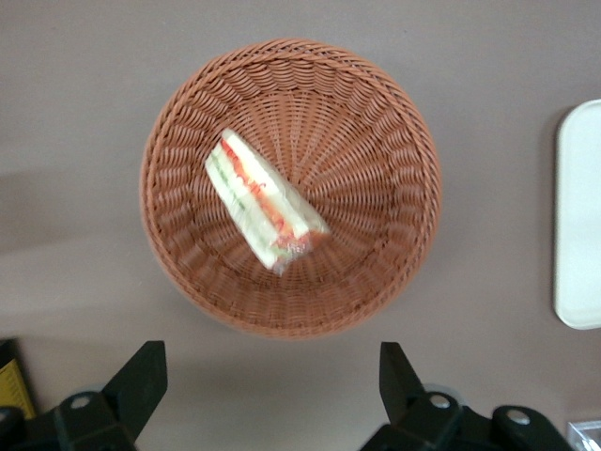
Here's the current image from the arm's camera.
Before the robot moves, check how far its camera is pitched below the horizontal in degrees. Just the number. 76
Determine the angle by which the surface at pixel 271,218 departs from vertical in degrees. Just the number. 49
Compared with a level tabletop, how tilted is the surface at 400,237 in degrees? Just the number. 64
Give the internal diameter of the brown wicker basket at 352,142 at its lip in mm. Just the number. 273
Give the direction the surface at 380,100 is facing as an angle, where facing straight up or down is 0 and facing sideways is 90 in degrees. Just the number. 67
